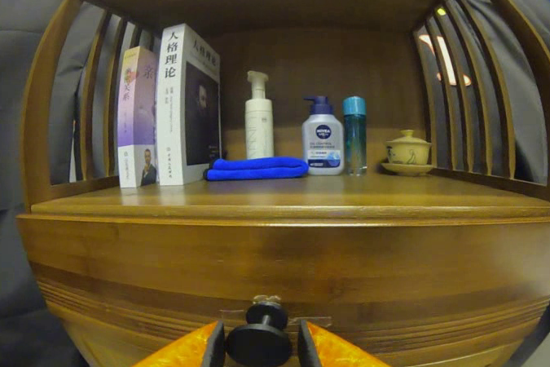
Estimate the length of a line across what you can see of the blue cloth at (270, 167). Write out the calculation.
True span ≈ 13.7 cm
Opposite edges: (207, 170), (307, 166)
Apparent span = √((307 − 207)² + (170 − 166)²) = 100 px
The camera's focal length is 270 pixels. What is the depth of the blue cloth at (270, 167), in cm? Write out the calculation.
Distance = focal length × true span / apparent span = 270 × 13.7 / 100 = 37.0 cm
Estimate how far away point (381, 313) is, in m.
0.153
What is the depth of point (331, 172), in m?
0.391
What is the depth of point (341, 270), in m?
0.148
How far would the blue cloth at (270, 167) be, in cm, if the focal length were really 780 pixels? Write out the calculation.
Distance = focal length × true span / apparent span = 780 × 13.7 / 100 = 106.9 cm
